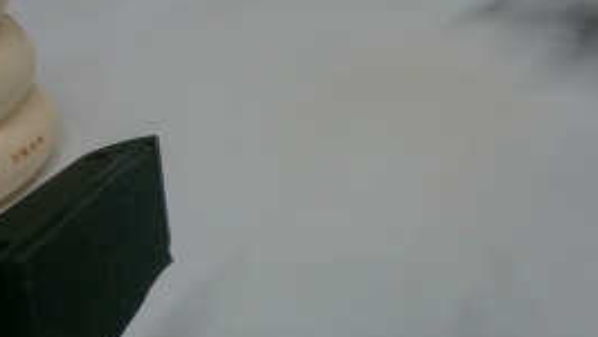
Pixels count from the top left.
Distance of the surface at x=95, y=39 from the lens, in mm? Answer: 357 millimeters
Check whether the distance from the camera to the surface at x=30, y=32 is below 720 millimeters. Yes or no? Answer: yes
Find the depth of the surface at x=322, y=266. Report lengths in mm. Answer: 196 millimeters
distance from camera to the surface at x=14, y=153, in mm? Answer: 221 millimeters
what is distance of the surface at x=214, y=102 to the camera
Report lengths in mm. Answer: 292 millimeters
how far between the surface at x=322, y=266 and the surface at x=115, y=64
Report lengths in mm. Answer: 213 millimeters
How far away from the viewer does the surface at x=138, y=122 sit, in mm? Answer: 276 millimeters
